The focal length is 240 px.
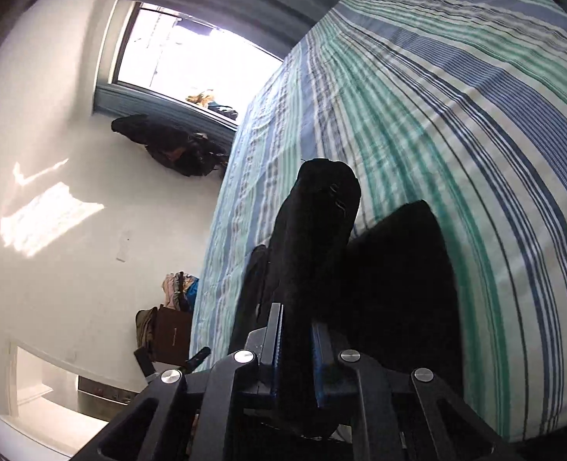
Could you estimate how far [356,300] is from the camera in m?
0.223

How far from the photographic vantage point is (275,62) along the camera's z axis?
8.189ft

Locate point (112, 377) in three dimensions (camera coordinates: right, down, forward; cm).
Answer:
(-143.3, 115.5, 129.5)

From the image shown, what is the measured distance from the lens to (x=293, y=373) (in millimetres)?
94

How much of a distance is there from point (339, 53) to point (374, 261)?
0.715m

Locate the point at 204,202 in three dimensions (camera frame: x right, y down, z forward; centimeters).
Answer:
(-90.0, -32.8, 263.3)

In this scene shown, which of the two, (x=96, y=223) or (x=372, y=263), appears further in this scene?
(x=96, y=223)

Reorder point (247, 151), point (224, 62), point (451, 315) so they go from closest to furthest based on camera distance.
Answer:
point (451, 315), point (247, 151), point (224, 62)

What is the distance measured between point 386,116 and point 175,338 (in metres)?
1.682

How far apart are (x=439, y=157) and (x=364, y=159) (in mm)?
129

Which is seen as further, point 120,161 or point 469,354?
point 120,161

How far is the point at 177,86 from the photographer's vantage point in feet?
8.916

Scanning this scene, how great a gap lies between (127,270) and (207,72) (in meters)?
2.706

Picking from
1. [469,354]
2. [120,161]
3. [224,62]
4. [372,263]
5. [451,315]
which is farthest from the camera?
[224,62]

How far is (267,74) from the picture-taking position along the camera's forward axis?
2720 mm

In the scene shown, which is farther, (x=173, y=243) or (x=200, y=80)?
(x=200, y=80)

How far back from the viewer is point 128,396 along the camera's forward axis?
1267 millimetres

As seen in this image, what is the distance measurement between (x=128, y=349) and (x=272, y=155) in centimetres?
191.5

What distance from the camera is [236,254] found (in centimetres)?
64.2

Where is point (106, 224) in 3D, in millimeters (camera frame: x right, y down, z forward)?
(-1707, -92, 1842)

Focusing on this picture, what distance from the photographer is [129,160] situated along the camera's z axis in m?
2.226

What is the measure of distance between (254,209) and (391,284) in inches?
18.93

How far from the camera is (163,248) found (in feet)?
6.925
